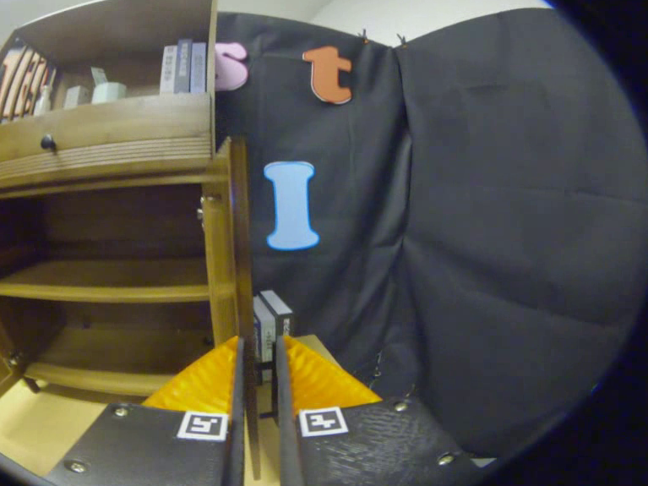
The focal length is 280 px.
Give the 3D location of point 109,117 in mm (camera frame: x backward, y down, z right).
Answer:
(-265, -216, -307)

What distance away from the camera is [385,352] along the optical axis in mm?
1143

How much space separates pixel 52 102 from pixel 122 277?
698 millimetres

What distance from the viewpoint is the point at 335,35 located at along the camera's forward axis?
871 millimetres

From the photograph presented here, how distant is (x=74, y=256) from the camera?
1.595ft

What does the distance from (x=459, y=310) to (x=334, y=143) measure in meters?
0.785

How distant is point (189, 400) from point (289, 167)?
823mm

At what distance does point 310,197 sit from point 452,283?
0.600m

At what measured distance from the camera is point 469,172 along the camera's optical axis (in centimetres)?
79.3

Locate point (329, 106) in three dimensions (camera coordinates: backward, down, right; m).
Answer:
(-0.875, -0.554, 0.046)

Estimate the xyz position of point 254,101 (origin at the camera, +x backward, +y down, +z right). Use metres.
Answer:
(-0.762, -0.535, -0.204)

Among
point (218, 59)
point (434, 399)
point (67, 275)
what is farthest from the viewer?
point (434, 399)

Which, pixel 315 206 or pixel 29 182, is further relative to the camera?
pixel 315 206

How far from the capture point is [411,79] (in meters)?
0.914

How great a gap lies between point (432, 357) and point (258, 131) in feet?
3.643

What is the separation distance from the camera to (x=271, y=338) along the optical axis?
0.581m

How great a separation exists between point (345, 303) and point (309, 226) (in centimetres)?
37.8

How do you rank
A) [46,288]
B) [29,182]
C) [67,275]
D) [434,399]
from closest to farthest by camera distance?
[29,182]
[46,288]
[67,275]
[434,399]

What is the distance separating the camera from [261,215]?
0.803 m

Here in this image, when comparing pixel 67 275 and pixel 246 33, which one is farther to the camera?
pixel 246 33

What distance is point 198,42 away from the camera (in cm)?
47.4

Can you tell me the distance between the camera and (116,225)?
54.2cm
